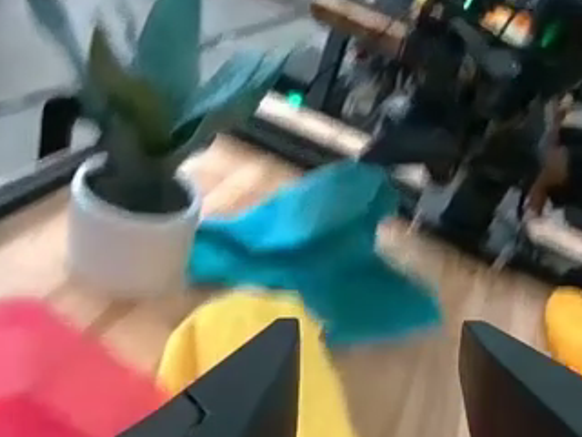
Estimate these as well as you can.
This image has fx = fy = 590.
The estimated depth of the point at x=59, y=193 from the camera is 566 mm.
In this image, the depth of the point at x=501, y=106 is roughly 495 mm.
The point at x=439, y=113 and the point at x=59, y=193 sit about 355 mm from each other.
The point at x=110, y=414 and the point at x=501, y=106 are 384 mm apart.
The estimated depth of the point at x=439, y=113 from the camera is 513 mm.
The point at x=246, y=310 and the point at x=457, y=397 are 210 mm apart.
